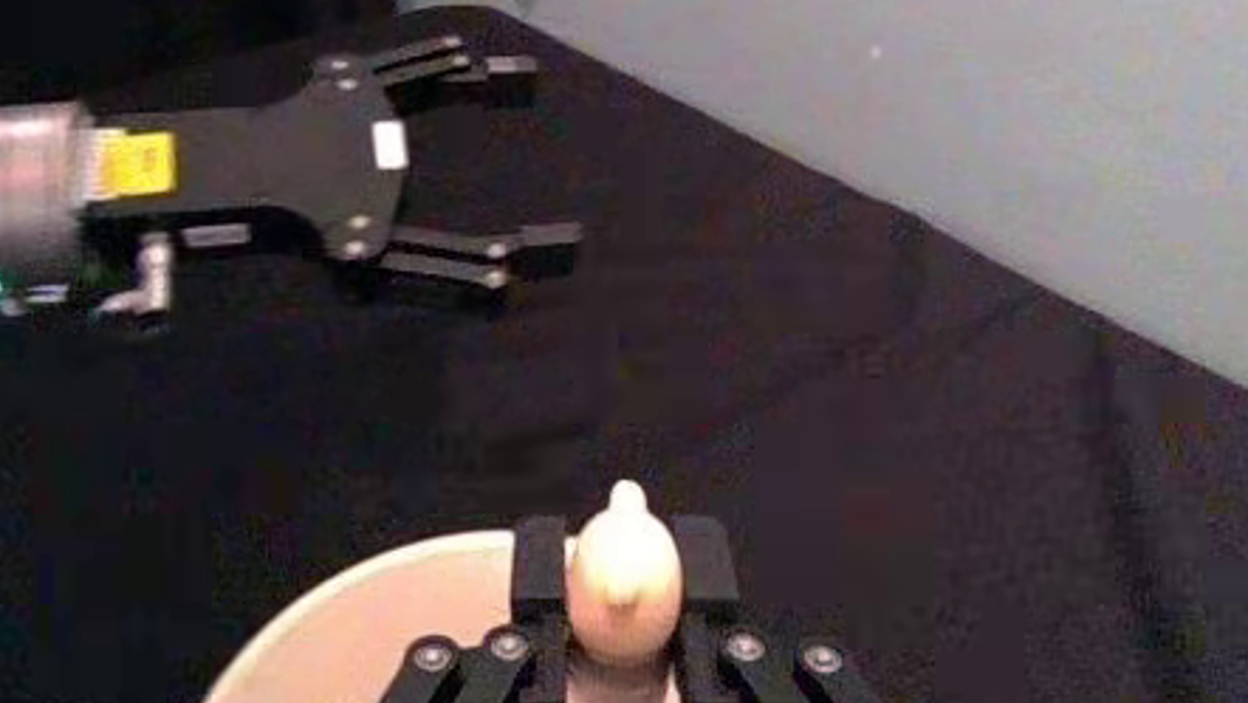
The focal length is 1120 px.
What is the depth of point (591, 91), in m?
0.710
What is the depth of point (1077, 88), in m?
0.459
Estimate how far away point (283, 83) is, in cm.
75.2
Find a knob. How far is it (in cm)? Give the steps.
Pixel: (619, 571)
Edge pixels: (568, 573), (681, 573)
Size in the image = 681 − 568 = 113 px
Real size ≈ 1.4 cm
Distance = focal length × real size / size in the image = 1120 × 1.4 / 113 = 13.9 cm
